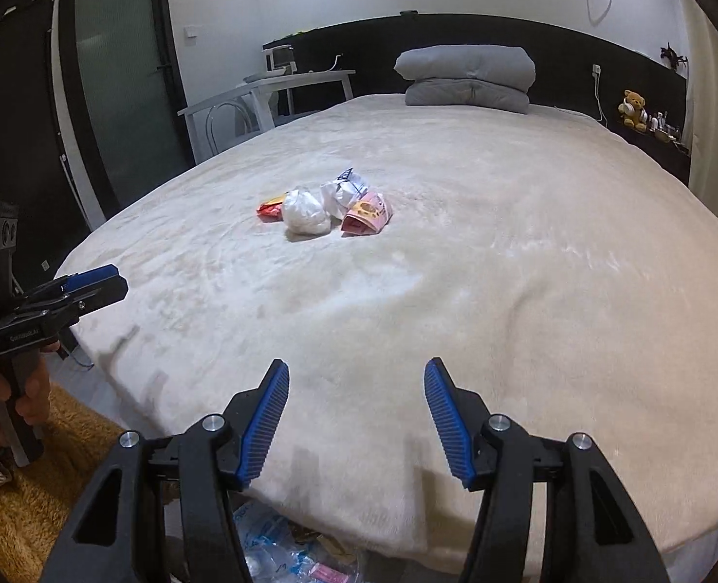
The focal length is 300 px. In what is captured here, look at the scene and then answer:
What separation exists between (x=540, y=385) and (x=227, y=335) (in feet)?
0.75

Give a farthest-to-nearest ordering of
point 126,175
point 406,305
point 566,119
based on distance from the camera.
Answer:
point 126,175
point 566,119
point 406,305

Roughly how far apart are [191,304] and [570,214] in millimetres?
431

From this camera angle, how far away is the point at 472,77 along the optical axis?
41.30 inches

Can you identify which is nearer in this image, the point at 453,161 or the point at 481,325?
the point at 481,325

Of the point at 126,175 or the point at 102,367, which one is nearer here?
the point at 102,367

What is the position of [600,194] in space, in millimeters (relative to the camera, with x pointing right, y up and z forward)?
(371, 148, 326)

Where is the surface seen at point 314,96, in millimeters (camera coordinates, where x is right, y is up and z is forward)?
(-314, 1393, 1786)

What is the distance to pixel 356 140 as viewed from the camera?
61.6cm

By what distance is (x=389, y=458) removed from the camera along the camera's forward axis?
0.483 feet

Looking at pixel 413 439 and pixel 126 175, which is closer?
pixel 413 439

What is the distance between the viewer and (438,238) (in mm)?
269

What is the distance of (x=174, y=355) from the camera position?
222mm

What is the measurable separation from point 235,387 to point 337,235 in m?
0.18

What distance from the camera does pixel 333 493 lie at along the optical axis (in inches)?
5.66

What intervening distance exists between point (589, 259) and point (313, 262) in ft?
0.87

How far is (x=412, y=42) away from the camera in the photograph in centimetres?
133.8

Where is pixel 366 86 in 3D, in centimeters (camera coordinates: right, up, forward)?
(5.7, 136.5, 165.2)

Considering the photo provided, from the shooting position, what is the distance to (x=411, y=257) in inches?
9.86

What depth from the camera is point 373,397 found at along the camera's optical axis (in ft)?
0.56

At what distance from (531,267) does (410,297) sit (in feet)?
0.37

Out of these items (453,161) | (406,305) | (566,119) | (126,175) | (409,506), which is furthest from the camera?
(126,175)

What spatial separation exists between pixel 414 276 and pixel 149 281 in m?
0.29
